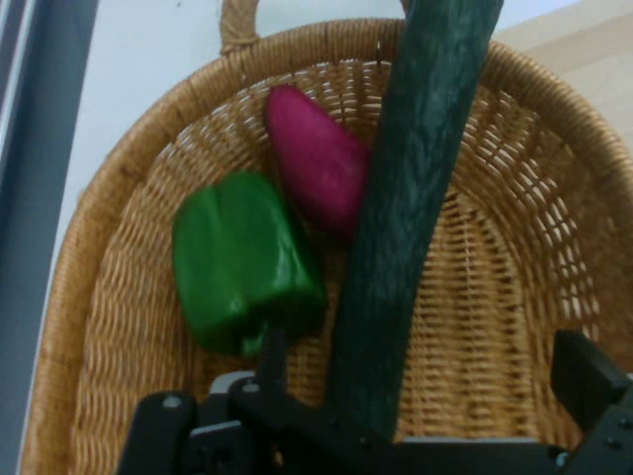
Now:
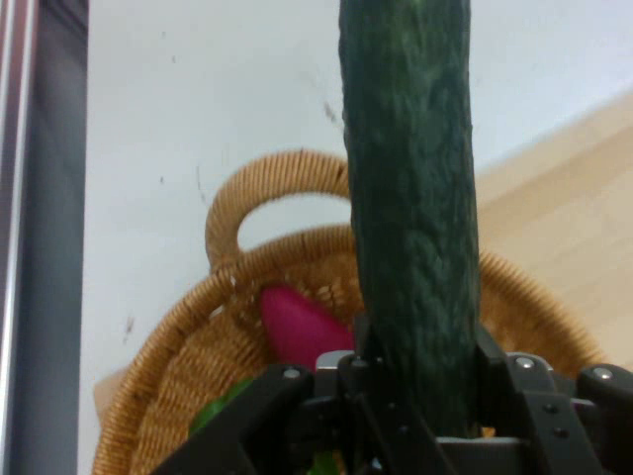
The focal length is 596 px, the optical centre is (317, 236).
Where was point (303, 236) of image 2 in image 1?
[326, 25]
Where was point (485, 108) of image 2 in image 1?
out of view
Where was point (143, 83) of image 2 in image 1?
out of view
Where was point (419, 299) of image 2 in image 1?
moved
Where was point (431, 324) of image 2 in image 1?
moved
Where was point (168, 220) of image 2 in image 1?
[180, 38]
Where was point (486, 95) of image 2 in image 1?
out of view
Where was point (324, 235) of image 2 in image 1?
[350, 31]
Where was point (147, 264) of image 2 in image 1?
[152, 80]
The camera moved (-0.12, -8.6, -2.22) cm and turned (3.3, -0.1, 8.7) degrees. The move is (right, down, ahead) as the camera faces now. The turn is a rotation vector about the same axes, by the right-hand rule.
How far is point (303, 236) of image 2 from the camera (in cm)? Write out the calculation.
In image 1: (326, 25)
Lens distortion: small
Corrected for the turn = (326, 25) rotated by (-3.3, 0.1, -8.7) degrees = (298, 64)
Parallax in y = 64 - 236 = -172 px
Pixels from centre = 64 - 236 = -172 px
Depth = (focal length * move down - pixels from centre * move ahead) / parallax = (596 * (-8.6) - (-172) * (-2.22)) / (-172) = (-5125.6 - 381.84) / (-172) = -5507.44 / (-172) = 32.0 cm
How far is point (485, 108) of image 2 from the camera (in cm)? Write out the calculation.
In image 1: out of view, so can't triangulate
Depth ~ 39.8 cm
